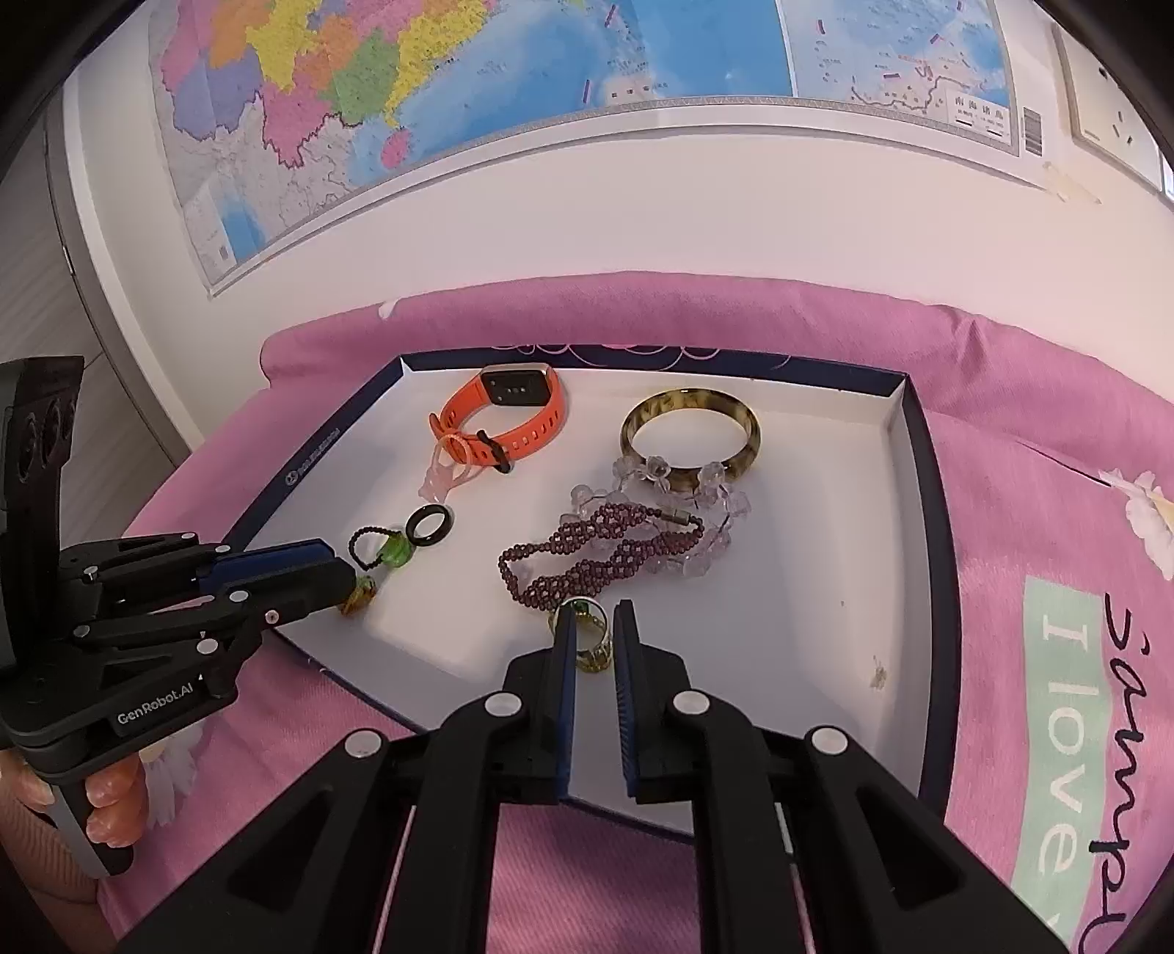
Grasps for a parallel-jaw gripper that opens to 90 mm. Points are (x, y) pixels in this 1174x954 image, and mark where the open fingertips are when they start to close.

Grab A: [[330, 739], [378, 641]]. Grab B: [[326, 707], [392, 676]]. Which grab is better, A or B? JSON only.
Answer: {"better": "A", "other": "slips"}

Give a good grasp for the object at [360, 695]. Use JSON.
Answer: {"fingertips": [[345, 724], [377, 666]]}

